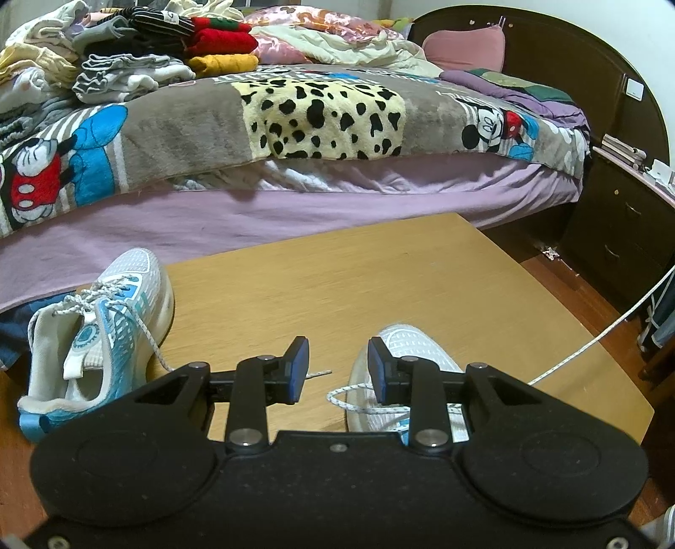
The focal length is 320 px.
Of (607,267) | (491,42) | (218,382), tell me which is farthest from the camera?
(491,42)

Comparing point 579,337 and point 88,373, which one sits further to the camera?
point 579,337

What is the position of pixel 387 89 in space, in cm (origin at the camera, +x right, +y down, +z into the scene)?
(9.4, -35.0, 52.5)

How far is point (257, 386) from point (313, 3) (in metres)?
2.581

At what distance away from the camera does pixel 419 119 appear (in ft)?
1.733

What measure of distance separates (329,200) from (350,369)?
31.6 centimetres

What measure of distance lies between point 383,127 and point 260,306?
0.373 meters

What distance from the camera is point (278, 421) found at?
0.238m

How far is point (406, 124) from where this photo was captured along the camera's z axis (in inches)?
20.54

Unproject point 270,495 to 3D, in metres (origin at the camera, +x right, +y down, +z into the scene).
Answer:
(-0.012, 0.038, 0.044)

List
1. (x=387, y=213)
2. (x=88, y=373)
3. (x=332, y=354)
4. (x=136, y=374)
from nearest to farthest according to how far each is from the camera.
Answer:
(x=88, y=373)
(x=136, y=374)
(x=332, y=354)
(x=387, y=213)

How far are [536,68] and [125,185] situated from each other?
64.13 inches

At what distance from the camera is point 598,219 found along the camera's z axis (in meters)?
0.864

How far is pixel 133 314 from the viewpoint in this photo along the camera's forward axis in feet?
0.664

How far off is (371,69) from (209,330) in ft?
3.884

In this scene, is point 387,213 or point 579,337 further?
point 387,213

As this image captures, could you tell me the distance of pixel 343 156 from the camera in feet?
1.636

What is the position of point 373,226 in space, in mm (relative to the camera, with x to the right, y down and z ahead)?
(55, -71, 488)

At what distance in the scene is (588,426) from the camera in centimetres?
5.0

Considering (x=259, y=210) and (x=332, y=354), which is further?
(x=259, y=210)

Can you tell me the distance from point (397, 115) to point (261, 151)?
0.251 m

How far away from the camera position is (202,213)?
1.376ft

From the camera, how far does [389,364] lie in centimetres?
10.4
